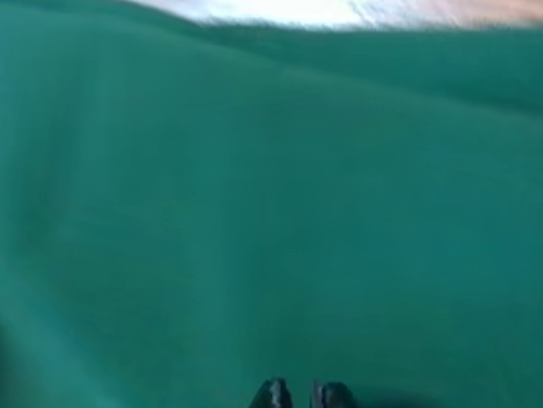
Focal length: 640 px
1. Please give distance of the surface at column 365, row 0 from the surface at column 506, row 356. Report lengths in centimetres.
Approx. 9.3cm.
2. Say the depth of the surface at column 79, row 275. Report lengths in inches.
Approx. 7.5in.
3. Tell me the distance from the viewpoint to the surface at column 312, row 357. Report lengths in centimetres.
Approx. 14.8cm.
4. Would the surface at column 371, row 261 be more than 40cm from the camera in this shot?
Nope.
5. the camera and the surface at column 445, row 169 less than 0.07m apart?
Nope.
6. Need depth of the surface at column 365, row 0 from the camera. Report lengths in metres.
Approx. 0.162m.
